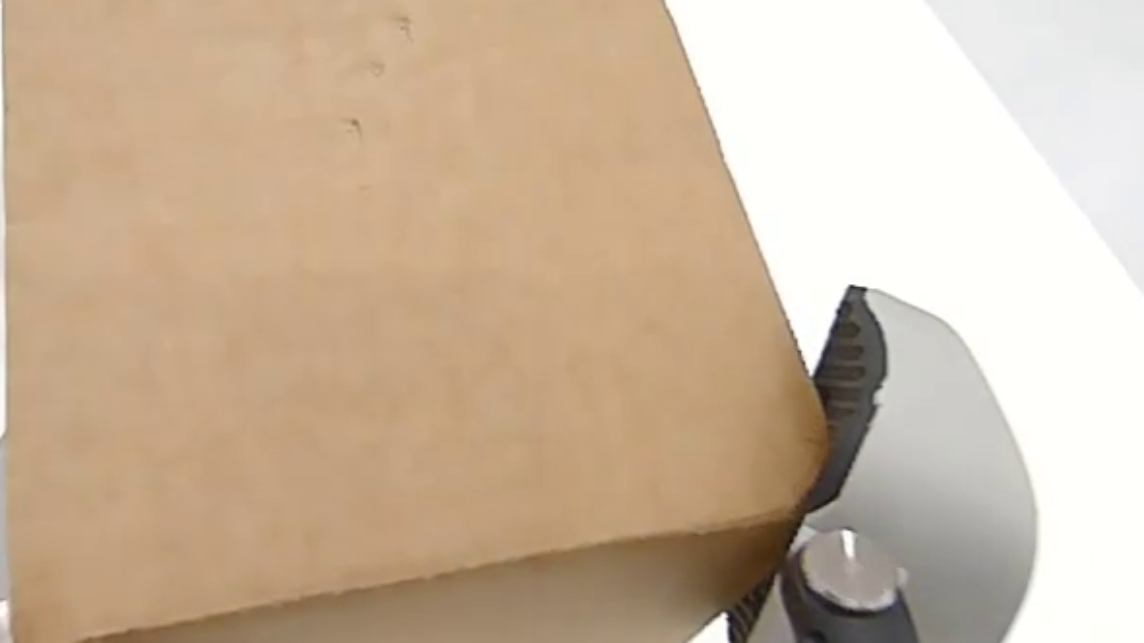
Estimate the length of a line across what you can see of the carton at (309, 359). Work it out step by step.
Physical size ≈ 7.7 cm
Opposite edges: (7, 371), (794, 341)
Apparent size = √((794 − 7)² + (371 − 341)²) = 788 px
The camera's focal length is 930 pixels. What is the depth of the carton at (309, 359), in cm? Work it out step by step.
Depth = focal length × physical size ÷ apparent size = 930 × 7.7 ÷ 788 = 9.1 cm
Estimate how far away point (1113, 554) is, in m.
0.274
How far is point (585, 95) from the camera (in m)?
0.109
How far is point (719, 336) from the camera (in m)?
0.096
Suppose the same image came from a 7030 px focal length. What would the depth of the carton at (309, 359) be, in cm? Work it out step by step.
Depth = focal length × physical size ÷ apparent size = 7030 × 7.7 ÷ 788 = 68.7 cm
